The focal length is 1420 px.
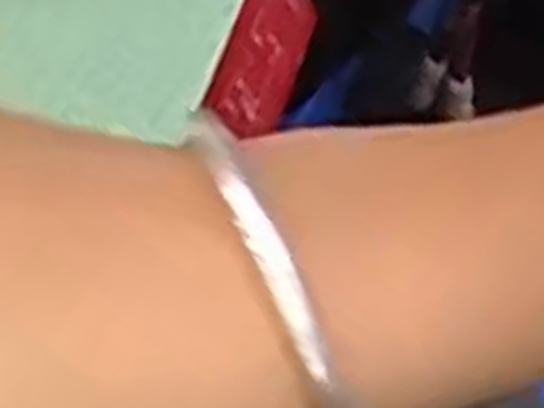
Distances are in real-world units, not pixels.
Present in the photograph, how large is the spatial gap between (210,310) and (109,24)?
0.260m

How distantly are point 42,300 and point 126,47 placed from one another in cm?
25.8

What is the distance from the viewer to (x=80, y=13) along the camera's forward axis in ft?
1.427

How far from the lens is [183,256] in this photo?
0.187 meters

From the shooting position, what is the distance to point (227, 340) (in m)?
0.186

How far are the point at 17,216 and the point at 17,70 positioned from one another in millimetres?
248

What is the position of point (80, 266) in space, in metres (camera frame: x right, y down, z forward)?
(-0.024, 0.008, 0.181)

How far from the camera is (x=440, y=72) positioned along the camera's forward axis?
63.6 cm

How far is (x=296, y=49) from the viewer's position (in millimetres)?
469

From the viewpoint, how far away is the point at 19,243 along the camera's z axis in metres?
0.179

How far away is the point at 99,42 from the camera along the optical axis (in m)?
0.428

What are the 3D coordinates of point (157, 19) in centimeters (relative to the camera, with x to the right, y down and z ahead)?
(-3.5, -5.6, 43.3)

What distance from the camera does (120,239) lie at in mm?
185

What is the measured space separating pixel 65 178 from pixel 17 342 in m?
0.026

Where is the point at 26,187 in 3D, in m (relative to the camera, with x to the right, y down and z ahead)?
(-0.033, -0.002, 0.187)

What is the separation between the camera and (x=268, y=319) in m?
0.188

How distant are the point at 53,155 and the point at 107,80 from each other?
0.228 metres
